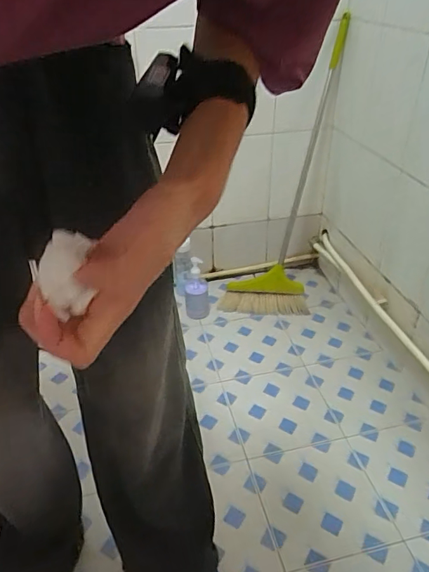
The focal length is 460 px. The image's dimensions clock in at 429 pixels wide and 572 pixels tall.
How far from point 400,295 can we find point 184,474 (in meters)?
0.764

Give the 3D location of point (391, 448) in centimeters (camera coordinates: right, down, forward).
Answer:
(42.3, 38.8, 109.4)

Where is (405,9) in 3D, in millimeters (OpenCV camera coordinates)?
(455, -661, 1090)

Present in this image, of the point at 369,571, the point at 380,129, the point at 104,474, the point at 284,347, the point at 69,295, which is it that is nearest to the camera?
the point at 69,295

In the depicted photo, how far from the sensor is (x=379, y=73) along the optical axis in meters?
1.249

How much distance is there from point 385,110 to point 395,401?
2.542ft

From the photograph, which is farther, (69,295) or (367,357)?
(367,357)

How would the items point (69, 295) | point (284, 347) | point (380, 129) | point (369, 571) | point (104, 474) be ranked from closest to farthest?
point (69, 295)
point (104, 474)
point (369, 571)
point (380, 129)
point (284, 347)

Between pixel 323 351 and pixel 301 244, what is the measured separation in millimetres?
467

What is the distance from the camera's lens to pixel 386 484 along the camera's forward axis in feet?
3.370

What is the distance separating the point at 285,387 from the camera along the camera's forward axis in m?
1.266

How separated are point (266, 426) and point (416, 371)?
16.86 inches

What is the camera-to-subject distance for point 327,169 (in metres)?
1.599

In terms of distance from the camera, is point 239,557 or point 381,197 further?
point 381,197

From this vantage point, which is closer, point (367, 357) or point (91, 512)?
point (91, 512)

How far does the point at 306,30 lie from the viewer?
348mm

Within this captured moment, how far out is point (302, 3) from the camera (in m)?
0.330

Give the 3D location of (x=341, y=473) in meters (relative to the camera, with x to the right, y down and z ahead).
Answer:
(0.290, 0.430, 1.047)

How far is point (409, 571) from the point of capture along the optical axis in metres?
0.887

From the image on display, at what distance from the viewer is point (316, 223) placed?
165.1cm

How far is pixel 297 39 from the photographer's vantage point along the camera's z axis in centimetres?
35.3

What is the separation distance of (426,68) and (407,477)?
3.044 feet

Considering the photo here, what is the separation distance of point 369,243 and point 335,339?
31.5cm
